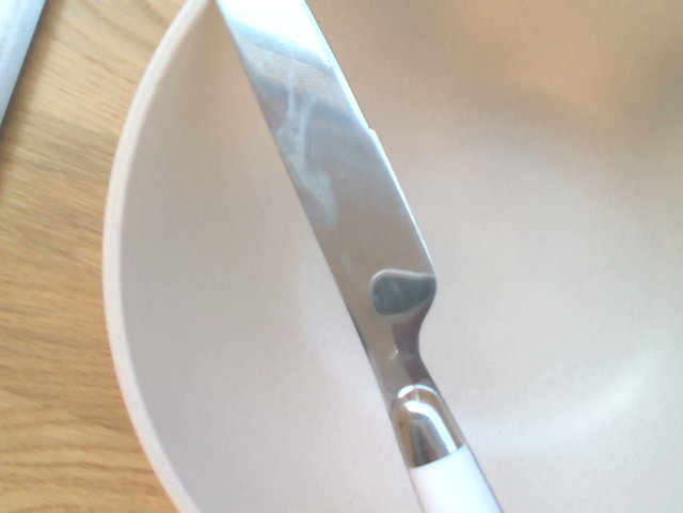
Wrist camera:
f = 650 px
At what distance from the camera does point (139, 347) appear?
6.3 in

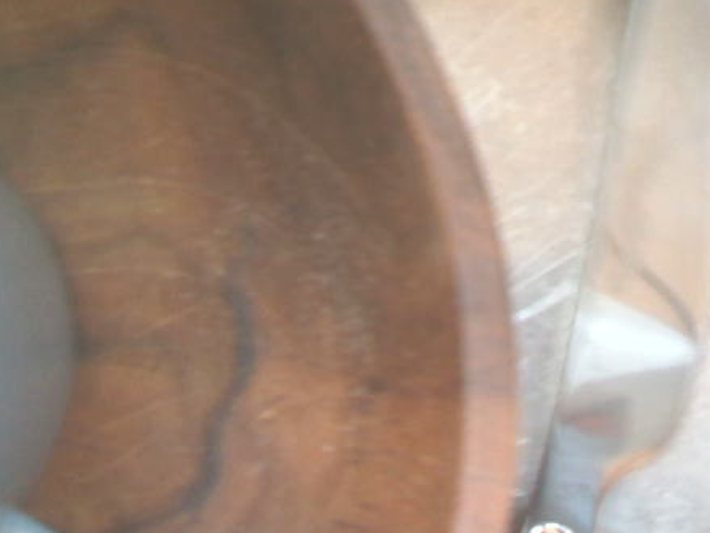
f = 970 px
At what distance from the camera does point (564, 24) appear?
6.5 in

